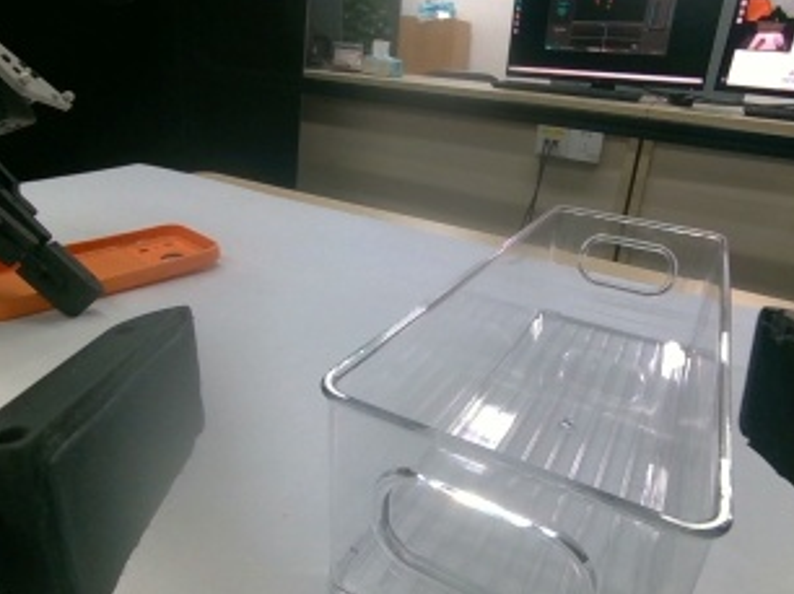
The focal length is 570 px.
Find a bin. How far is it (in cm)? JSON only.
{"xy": [569, 405], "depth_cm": 28.0}
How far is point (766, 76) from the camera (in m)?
1.515
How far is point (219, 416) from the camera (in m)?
0.254
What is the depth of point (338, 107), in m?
1.773
